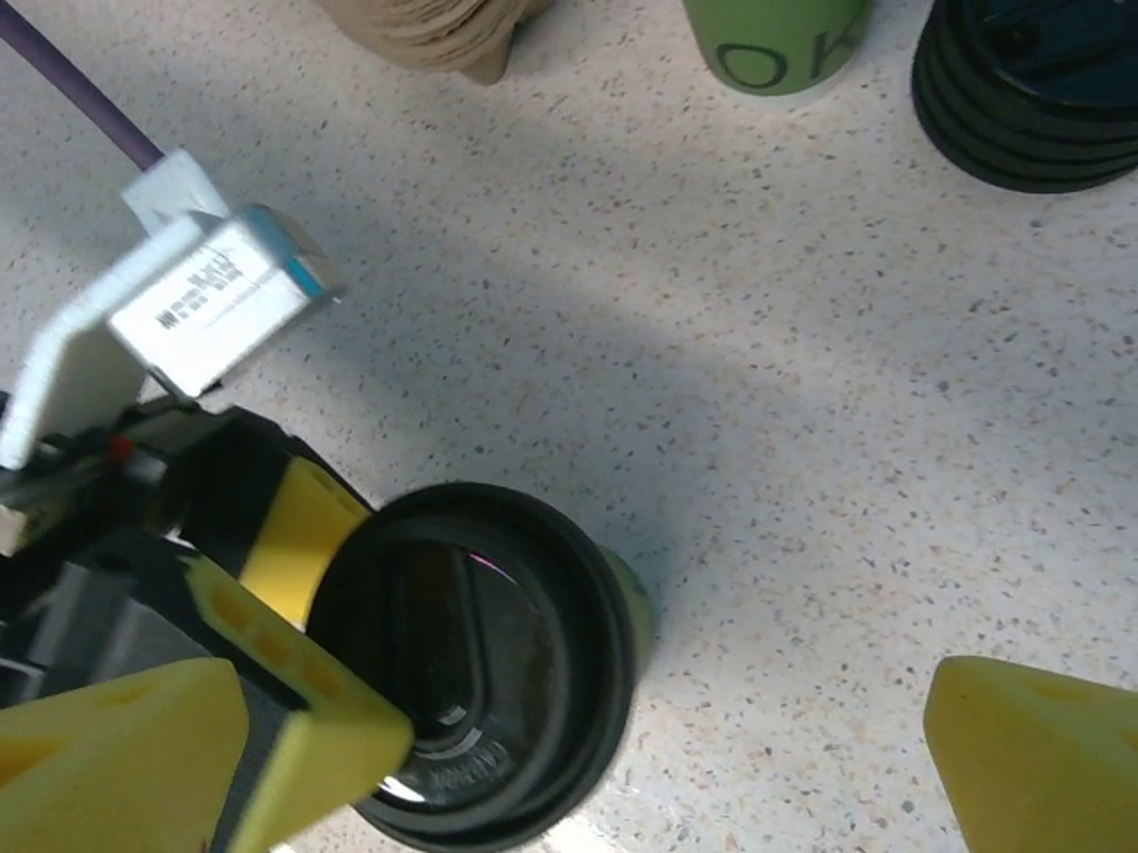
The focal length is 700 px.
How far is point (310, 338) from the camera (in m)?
0.34
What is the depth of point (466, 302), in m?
0.31
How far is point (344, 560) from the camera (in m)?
0.17
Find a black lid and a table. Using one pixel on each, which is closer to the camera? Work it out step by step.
Black lid: at (473, 658), depth ~ 16.0 cm
Table: at (802, 354), depth ~ 26.5 cm
Depths: 16.0 < 26.5
Closer to the camera: black lid
